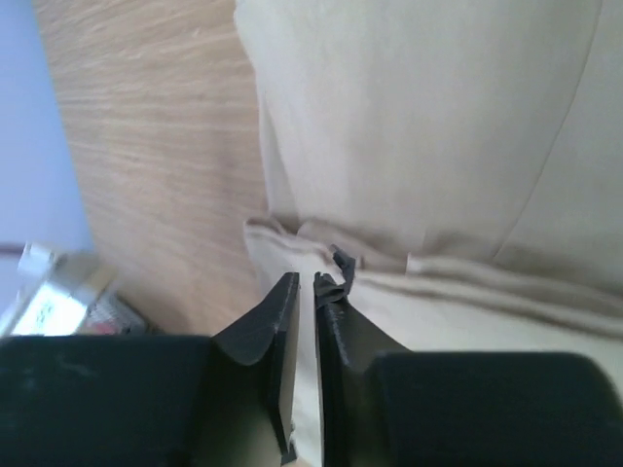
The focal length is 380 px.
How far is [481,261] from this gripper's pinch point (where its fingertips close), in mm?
90

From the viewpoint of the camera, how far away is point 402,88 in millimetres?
184

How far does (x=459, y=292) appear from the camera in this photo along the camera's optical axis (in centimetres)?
19.4

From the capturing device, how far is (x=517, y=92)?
0.151 metres

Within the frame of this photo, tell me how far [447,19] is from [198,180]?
24.3 cm

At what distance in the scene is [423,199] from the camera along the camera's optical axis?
19.3 cm

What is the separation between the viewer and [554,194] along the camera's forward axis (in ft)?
0.501

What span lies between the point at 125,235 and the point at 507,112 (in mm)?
491

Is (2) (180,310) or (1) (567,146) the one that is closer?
(1) (567,146)

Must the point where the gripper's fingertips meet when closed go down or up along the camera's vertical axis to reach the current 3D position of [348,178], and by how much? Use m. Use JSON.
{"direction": "up", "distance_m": 0.050}

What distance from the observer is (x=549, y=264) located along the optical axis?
162 mm

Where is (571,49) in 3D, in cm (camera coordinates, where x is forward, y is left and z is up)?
(13.6, -9.3, 6.6)

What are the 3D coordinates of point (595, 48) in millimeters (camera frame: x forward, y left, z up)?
(131, -98, 64)

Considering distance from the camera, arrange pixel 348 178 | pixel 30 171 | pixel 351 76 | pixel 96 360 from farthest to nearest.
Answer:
1. pixel 30 171
2. pixel 348 178
3. pixel 351 76
4. pixel 96 360

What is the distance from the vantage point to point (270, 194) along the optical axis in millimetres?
275

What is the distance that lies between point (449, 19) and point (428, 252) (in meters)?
0.109

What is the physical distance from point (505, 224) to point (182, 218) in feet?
0.993

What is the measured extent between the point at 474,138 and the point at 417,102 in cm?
3.3

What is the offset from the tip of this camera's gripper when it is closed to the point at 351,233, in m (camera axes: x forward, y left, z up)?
(0.084, -0.027, 0.018)

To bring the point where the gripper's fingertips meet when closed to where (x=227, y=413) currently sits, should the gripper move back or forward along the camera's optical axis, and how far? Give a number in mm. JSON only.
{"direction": "back", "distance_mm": 103}

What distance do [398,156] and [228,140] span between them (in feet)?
0.487

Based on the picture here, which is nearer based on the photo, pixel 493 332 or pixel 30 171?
pixel 493 332

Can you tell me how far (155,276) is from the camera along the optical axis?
480 millimetres

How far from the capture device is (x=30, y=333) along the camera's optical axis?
0.569 feet

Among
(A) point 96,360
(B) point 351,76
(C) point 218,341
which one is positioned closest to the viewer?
(A) point 96,360

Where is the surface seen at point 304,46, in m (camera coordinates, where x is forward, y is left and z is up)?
(0.216, 0.005, 0.106)

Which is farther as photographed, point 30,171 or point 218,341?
point 30,171
